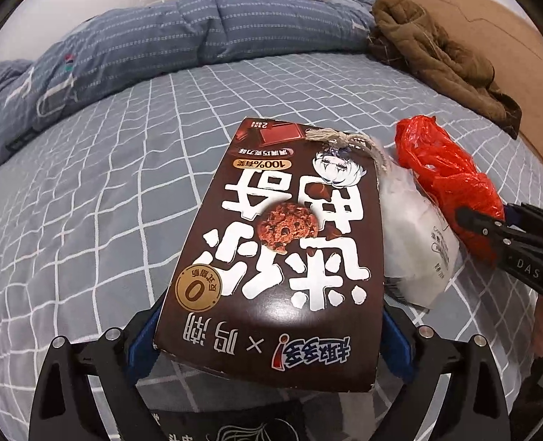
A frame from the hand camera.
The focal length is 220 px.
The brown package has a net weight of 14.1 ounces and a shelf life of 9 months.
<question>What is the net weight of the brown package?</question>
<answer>The brown package has a net weight of 14.1 ounces.</answer>
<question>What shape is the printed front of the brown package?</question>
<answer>Roughly rectangular</answer>
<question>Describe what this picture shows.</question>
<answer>A gripper is around a dark brown package with white Asian lettering, above a grey cloth with a white grid pattern, with crumpled plastic wrappers beside it.</answer>
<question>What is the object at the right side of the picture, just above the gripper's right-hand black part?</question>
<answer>It is a crumpled, shiny red plastic wrapper or bag.</answer>
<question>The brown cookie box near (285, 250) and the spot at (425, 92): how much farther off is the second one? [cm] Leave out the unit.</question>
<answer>32.9</answer>
